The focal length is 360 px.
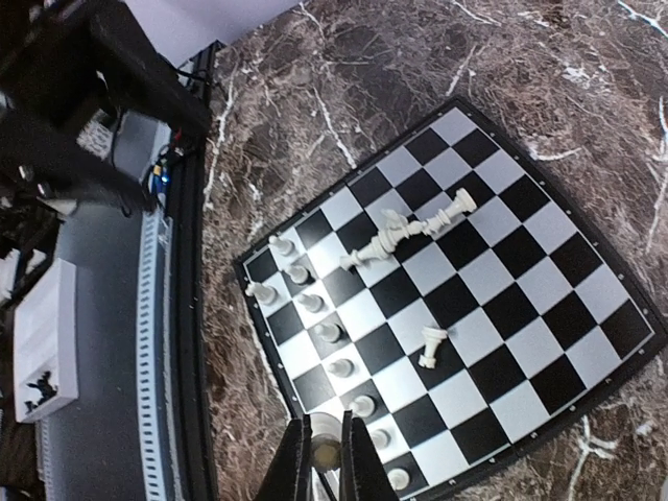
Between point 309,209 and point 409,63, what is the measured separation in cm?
21.2

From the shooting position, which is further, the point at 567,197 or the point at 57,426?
the point at 57,426

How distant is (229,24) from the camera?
23.90 inches

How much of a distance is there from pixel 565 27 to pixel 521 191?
0.241m

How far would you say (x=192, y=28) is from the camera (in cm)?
59.8

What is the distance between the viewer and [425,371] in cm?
24.1

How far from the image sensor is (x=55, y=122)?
0.441ft

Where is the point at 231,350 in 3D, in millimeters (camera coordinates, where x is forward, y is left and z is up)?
(346, 94, -100)

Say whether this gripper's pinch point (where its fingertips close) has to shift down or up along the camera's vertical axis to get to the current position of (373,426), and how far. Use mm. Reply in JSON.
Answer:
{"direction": "down", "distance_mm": 78}

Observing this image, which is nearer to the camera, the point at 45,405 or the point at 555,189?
the point at 555,189

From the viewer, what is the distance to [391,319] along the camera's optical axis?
26.5 cm

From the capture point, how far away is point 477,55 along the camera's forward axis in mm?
329

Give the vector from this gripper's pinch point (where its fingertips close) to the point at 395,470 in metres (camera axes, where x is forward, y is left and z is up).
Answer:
(0.127, -0.050, -0.105)

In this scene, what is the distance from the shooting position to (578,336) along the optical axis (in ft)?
0.648

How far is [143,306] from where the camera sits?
0.431 metres

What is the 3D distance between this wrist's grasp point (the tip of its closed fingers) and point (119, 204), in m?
0.121

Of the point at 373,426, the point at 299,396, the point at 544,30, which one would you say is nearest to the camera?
the point at 373,426

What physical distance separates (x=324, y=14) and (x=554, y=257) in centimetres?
49.3

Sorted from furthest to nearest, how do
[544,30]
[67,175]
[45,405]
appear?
[45,405], [544,30], [67,175]

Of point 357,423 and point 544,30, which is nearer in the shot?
point 357,423

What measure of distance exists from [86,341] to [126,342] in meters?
0.132

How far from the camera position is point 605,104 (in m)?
0.245

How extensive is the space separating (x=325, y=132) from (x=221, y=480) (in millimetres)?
388

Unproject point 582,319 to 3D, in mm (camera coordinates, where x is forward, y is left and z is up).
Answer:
(200, -178, -47)

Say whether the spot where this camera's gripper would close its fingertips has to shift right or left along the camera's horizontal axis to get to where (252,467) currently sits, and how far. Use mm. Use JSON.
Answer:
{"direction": "left", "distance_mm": 68}

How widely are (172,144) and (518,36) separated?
510 millimetres

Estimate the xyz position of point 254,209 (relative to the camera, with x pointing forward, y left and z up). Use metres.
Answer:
(0.395, 0.079, 0.047)
